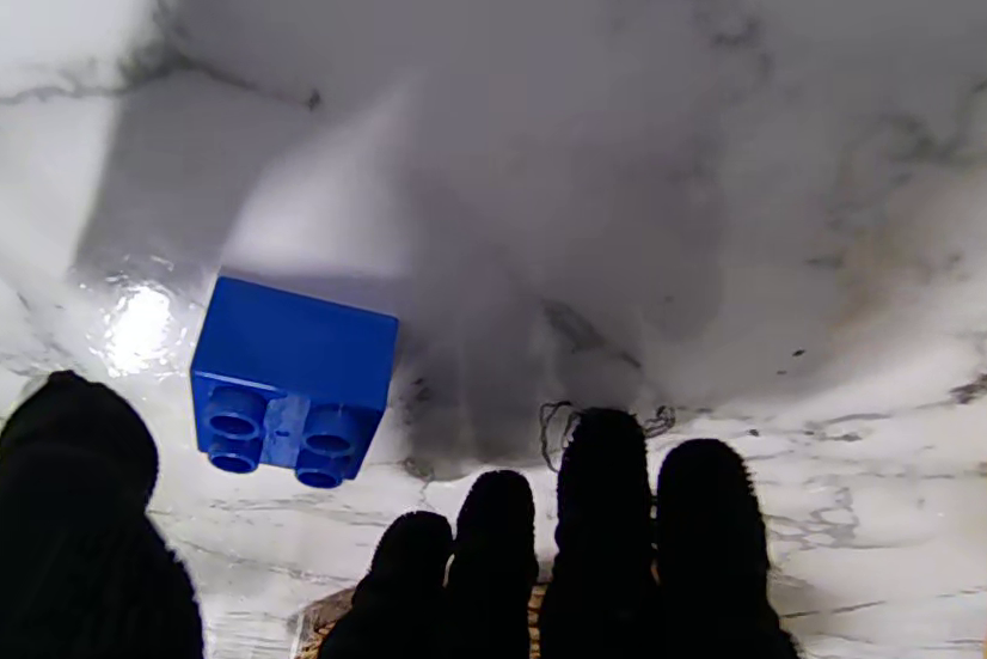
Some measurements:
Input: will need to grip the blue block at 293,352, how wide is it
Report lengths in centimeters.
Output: Approx. 3.1 centimeters.
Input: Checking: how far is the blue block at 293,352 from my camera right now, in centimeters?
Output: Approx. 10.7 centimeters.
